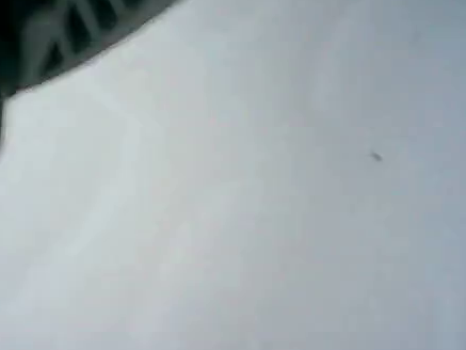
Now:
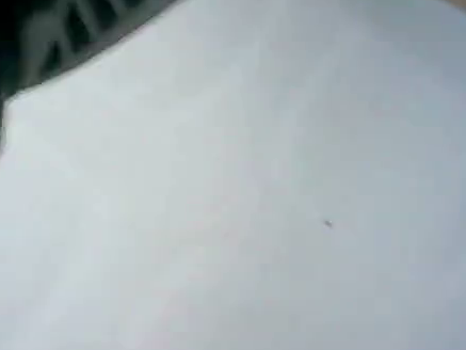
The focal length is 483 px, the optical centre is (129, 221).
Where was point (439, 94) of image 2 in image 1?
out of view
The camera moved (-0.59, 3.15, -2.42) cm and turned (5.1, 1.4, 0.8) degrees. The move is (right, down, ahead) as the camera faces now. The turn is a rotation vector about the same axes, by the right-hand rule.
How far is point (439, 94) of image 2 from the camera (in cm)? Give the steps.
Match in image 1: out of view, so can't triangulate
Depth by eye ≈ 22.3 cm
